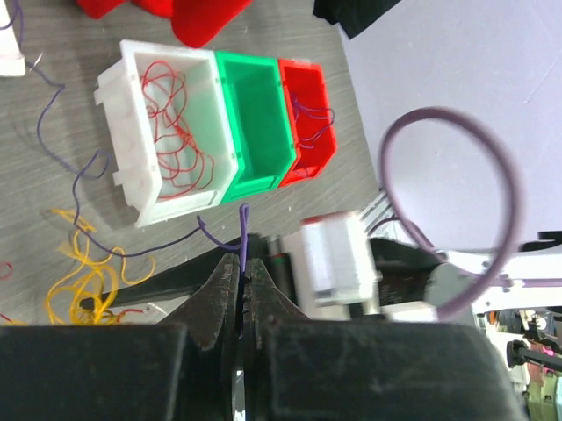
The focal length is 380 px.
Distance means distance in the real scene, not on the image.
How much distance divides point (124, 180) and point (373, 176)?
660mm

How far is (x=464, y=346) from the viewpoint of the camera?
0.035m

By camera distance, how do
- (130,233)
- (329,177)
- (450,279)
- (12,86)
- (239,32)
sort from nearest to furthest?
1. (450,279)
2. (12,86)
3. (130,233)
4. (239,32)
5. (329,177)

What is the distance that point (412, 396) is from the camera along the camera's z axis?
3.1cm

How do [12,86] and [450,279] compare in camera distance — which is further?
[12,86]

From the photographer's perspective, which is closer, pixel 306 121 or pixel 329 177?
pixel 306 121

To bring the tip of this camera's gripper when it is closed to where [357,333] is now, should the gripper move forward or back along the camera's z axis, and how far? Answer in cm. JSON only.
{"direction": "back", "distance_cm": 11.4}

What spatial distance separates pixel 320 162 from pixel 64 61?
408mm

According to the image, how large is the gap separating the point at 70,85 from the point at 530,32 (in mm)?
762

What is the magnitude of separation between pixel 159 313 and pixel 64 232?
0.146 metres

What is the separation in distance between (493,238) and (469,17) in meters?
0.459

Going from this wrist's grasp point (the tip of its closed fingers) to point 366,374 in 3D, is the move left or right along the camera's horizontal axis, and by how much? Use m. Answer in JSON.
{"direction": "right", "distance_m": 0.024}

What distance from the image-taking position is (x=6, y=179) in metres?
0.321

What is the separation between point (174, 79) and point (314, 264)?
366 millimetres

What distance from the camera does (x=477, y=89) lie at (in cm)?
78.6

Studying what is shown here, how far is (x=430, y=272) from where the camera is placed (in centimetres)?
23.4

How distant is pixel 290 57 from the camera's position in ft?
2.271

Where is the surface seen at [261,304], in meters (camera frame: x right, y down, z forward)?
(-0.005, 0.022, 0.089)

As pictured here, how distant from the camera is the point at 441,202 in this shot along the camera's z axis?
0.910m

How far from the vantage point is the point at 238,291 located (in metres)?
0.102

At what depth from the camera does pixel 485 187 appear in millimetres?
849

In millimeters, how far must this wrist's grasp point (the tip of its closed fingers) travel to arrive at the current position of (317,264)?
41

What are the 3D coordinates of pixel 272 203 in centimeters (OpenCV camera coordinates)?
(-1.5, -1.1, 61.9)

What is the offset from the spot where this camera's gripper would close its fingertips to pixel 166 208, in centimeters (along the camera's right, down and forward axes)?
(-11.0, -2.1, 26.1)

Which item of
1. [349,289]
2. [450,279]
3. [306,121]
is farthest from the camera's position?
[306,121]

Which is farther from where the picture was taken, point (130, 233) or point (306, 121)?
point (306, 121)

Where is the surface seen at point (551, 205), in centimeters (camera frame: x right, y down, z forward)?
(53.2, -0.9, 79.9)
